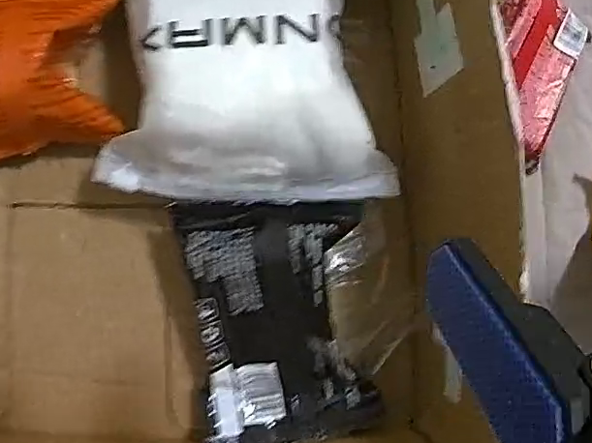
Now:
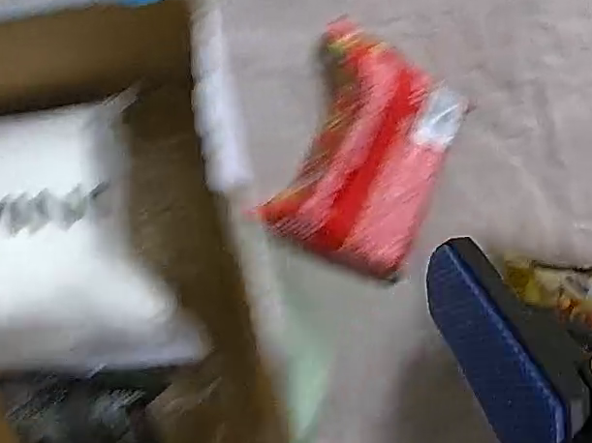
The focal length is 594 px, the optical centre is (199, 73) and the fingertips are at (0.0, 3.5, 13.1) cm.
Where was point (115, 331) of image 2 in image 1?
[325, 158]
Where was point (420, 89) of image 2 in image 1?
[557, 9]
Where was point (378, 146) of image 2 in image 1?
[529, 44]
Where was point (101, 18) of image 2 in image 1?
out of view
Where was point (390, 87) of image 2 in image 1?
[537, 1]
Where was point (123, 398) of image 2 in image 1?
[318, 231]
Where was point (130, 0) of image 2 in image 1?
out of view
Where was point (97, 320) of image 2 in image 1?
[312, 145]
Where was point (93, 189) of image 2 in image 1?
[329, 19]
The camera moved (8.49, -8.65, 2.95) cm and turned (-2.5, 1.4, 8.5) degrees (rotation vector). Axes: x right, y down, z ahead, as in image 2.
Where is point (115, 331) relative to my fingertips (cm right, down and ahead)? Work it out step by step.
Match in image 1: (325, 158)
Lens distortion: too large to triangulate
Estimated depth: about 21.7 cm
Right of the camera: about -3.3 cm
Down from the camera: about 10.2 cm
From the fingertips = (right, down, depth) - fingertips = (-3.3, 10.2, 21.7) - (0.0, 3.5, 13.1) = (-3.3, 6.7, 8.6) cm
Between the fingers? no
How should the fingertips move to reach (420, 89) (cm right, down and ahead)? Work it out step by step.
Match in image 1: (557, 9)
Lens distortion: too large to triangulate
Estimated depth: about 26.9 cm
Right of the camera: about 10.5 cm
Down from the camera: about 0.7 cm
From the fingertips = (right, down, depth) - fingertips = (10.5, 0.7, 26.9) - (0.0, 3.5, 13.1) = (10.5, -2.8, 13.8) cm
Between the fingers? no
